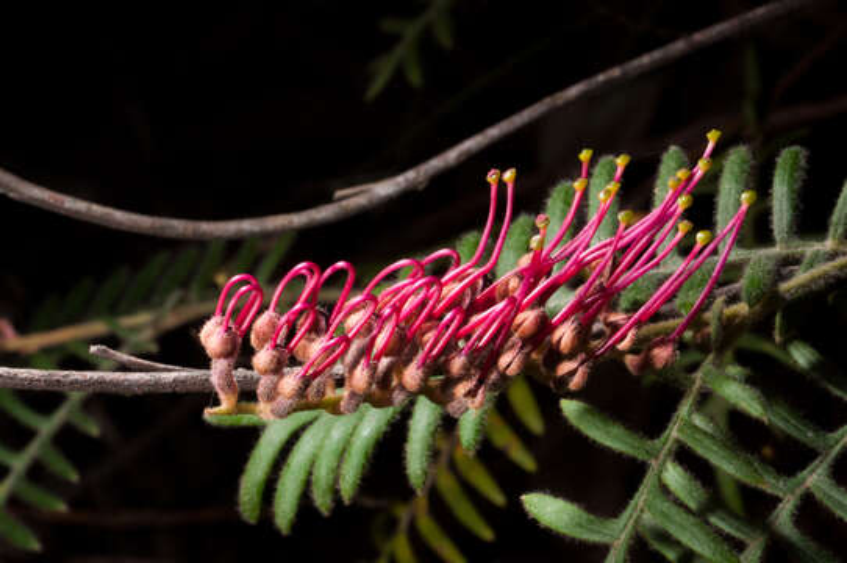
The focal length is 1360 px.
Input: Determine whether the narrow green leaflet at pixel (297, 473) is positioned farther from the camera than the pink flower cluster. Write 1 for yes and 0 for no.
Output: 1
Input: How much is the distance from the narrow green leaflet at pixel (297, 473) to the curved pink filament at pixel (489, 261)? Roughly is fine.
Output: 43mm
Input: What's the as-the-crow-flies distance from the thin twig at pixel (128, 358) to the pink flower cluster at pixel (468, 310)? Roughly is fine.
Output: 35mm
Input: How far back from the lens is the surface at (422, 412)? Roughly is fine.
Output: 164mm
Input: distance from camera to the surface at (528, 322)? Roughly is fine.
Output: 140mm
